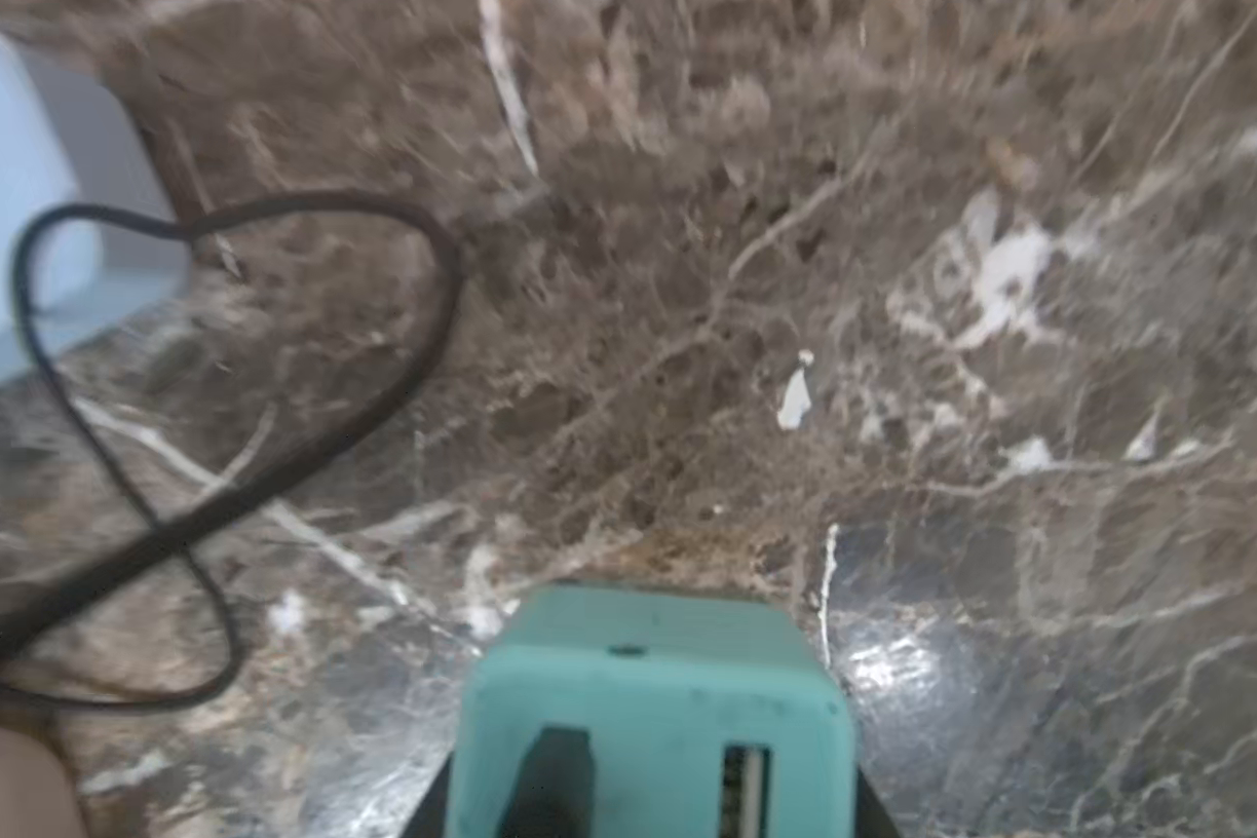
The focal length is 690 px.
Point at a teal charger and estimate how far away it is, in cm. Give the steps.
Location: (709, 708)
Edges: (455, 749), (853, 788)
Apparent size = √((853 − 455)² + (788 − 749)²) = 400 px
Physical size ≈ 3.9 cm
Depth = focal length × physical size ÷ apparent size = 690 × 3.9 ÷ 400 = 6.7 cm
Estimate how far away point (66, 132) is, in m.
0.118
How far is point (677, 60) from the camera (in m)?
0.137
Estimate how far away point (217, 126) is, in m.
0.140
